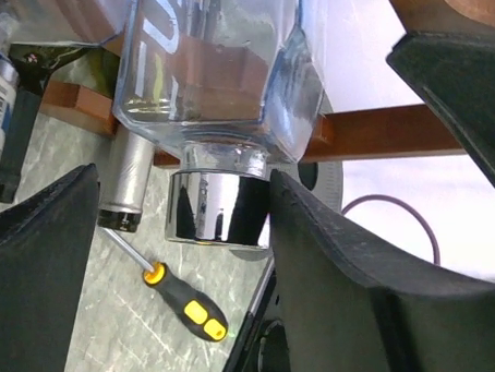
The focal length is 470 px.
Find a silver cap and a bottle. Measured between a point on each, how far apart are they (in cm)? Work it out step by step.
Silver cap: pixel (217, 201), depth ≈ 13.8 cm
Bottle: pixel (220, 93), depth ≈ 13.6 cm
Offset in the image plane ≈ 3.1 cm
Depth offset = 13.8 - 13.6 = 0.2 cm
Straight-line distance = √(offset in the image plane² + depth offset²) = √(3.1² + 0.2²) = 3.1 cm
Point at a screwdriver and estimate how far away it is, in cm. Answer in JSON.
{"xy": [194, 308], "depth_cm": 37.5}
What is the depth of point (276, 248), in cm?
12.7
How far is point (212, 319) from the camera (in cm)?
38.5
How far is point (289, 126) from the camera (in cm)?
14.7
